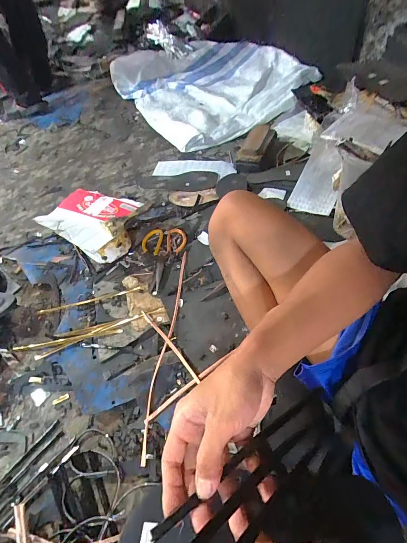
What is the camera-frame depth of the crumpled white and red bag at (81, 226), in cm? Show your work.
Edge pixels: (34, 218), (131, 246)
Physical size across the line of sight ≈ 27.9 cm
Size in pixels = √((131 - 34)² + (246 - 218)²) = 101 px
Focal length ≈ 310 px
Depth = focal length × physical size / size in pixels = 310 × 27.9 / 101 = 85.6 cm
